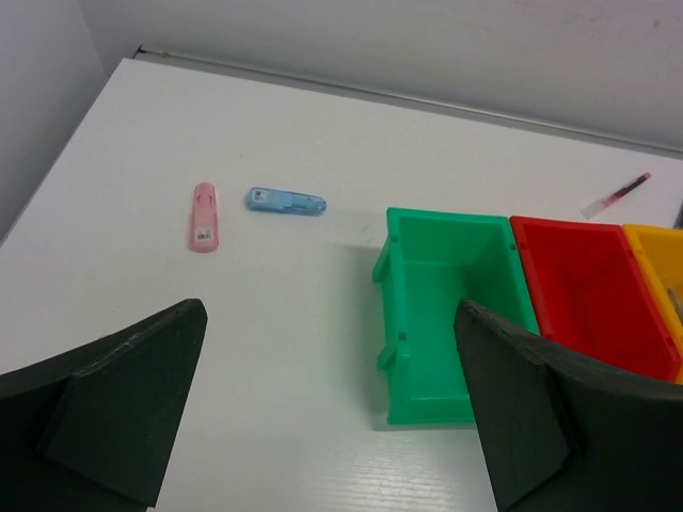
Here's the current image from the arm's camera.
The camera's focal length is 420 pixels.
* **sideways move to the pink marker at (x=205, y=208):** Left 138 mm.
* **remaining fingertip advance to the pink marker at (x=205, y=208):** 234 mm.
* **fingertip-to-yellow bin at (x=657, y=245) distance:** 436 mm.
